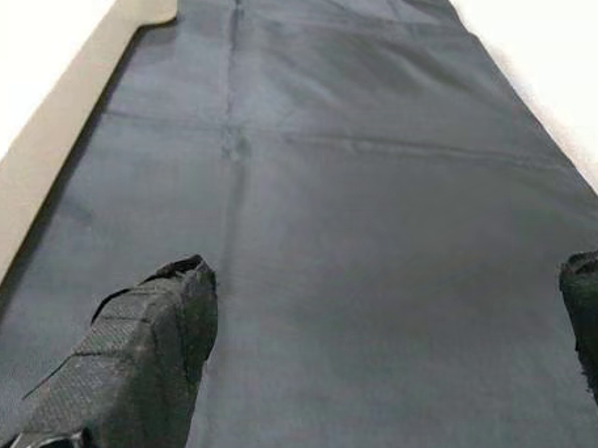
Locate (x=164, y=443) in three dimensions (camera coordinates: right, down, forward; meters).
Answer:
(-0.019, 0.032, 0.078)

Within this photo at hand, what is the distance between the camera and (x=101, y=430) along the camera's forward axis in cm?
6.4

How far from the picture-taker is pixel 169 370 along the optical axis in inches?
3.18

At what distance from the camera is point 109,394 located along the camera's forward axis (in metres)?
0.07

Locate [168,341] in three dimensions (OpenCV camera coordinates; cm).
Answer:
(-2.0, 1.8, 8.2)

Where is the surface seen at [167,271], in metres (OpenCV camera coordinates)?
(-0.024, 0.009, 0.100)

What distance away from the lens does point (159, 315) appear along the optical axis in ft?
0.27

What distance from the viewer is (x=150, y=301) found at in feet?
0.28

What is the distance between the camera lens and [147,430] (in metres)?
0.07

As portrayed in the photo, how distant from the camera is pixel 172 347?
0.272ft

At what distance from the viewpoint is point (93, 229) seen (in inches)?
9.26

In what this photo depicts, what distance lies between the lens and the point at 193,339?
0.309 feet
